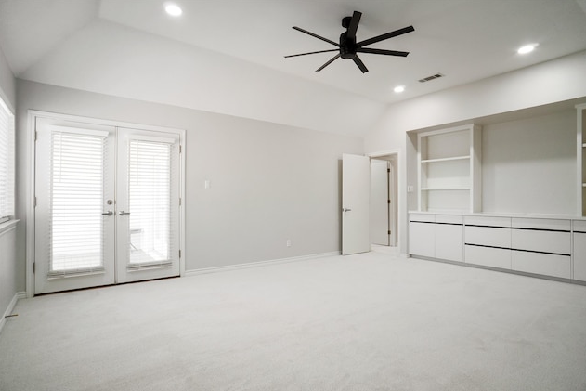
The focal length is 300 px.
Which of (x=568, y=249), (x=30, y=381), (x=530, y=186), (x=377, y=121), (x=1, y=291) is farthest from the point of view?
(x=377, y=121)

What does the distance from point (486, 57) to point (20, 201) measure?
578 cm

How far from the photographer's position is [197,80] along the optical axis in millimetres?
4017

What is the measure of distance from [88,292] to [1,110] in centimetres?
210

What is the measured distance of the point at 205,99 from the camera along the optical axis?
14.2 feet

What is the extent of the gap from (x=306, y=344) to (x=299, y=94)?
380 centimetres

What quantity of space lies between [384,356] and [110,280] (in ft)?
11.2

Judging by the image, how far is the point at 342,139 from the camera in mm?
6082

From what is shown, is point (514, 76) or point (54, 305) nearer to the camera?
point (54, 305)

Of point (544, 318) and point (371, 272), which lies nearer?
point (544, 318)

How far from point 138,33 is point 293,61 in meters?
1.83

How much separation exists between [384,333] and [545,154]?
4058mm

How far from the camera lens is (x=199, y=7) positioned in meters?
2.82

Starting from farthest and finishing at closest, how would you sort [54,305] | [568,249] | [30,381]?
[568,249] → [54,305] → [30,381]

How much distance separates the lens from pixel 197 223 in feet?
14.4

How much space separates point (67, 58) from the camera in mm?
3274

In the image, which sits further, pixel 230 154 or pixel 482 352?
pixel 230 154

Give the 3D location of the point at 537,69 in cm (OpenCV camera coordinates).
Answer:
(328, -170, 401)

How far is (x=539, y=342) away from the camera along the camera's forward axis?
7.47 feet

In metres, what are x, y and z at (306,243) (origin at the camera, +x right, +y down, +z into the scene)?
(0.26, 0.89, 5.54)

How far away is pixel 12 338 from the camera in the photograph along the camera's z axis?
7.73ft

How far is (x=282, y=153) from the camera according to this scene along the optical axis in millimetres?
5276

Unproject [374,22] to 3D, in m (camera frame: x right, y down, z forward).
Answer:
(0.84, -1.78, 3.07)
